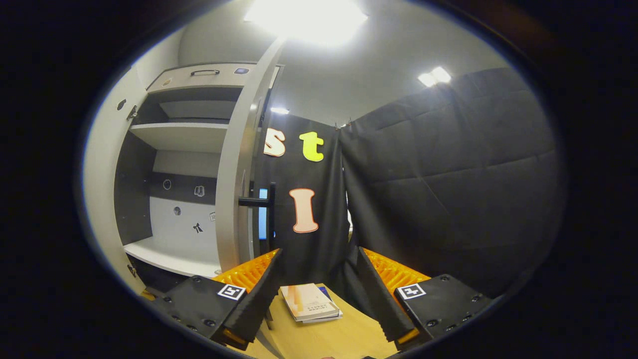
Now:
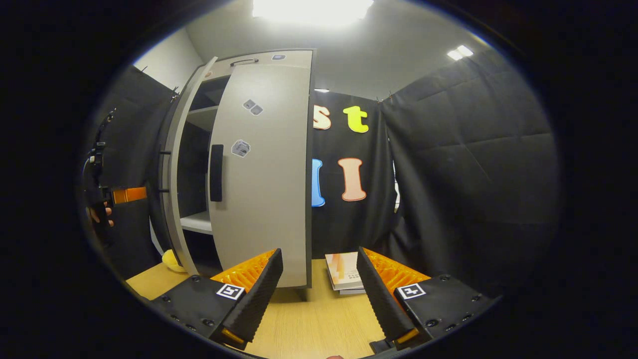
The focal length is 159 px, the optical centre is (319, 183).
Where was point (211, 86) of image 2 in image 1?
[167, 97]
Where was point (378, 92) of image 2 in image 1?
[338, 118]
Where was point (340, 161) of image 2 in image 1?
[291, 192]
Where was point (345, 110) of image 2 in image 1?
[301, 136]
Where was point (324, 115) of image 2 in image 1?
[279, 140]
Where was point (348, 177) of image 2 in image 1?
[299, 208]
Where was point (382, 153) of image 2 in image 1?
[335, 184]
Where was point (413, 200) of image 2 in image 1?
[367, 232]
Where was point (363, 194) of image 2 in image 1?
[315, 226]
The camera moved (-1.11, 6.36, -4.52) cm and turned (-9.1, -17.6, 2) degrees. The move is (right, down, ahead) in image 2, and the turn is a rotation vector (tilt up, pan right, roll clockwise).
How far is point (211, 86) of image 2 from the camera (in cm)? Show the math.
Same point in image 1: (167, 97)
Lens distortion: too large to triangulate
Depth ≈ 42.9 cm
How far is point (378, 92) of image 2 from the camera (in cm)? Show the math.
Same point in image 1: (338, 118)
Lens distortion: too large to triangulate
Depth ≈ 116.1 cm
